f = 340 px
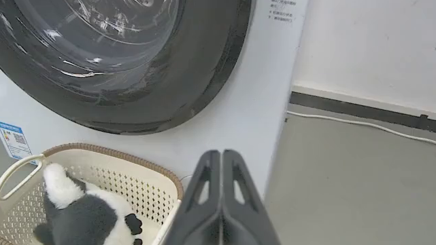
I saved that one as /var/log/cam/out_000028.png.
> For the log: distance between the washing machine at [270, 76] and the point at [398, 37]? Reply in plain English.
From the washing machine at [270, 76] to the point at [398, 37] it is 60.3 centimeters.
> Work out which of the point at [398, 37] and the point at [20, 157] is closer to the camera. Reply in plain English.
Out of the point at [398, 37] and the point at [20, 157], closest to the camera is the point at [20, 157].
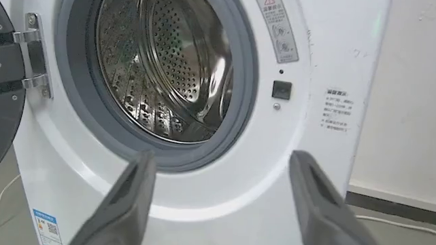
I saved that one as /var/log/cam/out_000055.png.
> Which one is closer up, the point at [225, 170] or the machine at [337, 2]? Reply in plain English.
Weighing the point at [225, 170] against the machine at [337, 2] for camera distance, the nearer is the machine at [337, 2].
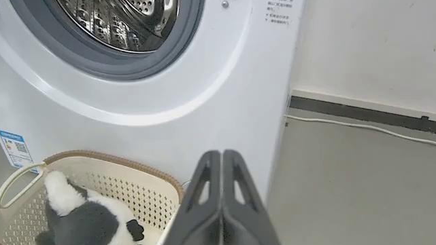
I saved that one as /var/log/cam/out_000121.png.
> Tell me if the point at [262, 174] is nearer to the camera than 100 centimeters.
Yes
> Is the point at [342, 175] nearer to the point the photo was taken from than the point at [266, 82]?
No
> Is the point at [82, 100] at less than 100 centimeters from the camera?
Yes
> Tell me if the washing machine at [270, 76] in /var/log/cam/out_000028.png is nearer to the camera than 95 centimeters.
Yes
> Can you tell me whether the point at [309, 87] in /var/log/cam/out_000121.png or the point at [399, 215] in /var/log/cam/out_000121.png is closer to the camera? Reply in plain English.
Between the point at [309, 87] in /var/log/cam/out_000121.png and the point at [399, 215] in /var/log/cam/out_000121.png, the one that comes first in depth is the point at [399, 215] in /var/log/cam/out_000121.png.
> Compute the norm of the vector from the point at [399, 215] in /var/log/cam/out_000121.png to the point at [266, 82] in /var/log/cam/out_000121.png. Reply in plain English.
The distance of the point at [399, 215] in /var/log/cam/out_000121.png from the point at [266, 82] in /var/log/cam/out_000121.png is about 51.5 centimeters.
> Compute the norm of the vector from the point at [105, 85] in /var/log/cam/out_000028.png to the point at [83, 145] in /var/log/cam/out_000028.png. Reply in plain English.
The vector from the point at [105, 85] in /var/log/cam/out_000028.png to the point at [83, 145] in /var/log/cam/out_000028.png has a length of 18.6 centimeters.
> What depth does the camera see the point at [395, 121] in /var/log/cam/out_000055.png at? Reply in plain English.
The point at [395, 121] in /var/log/cam/out_000055.png sits 85.4 centimeters from the camera.
